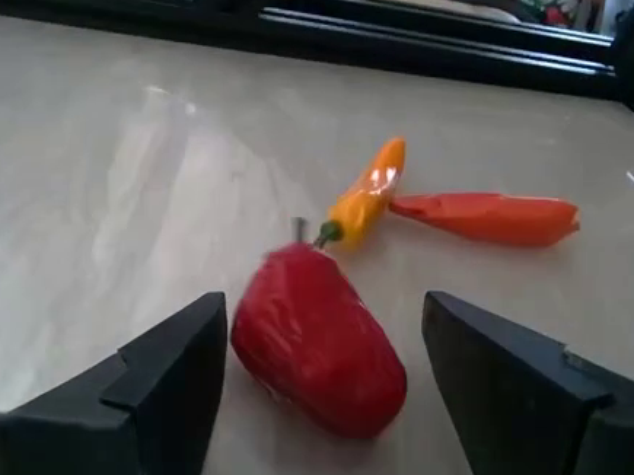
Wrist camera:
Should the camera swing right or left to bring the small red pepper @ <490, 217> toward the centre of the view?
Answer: right
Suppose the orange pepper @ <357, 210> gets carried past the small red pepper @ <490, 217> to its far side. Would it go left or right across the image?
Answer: right
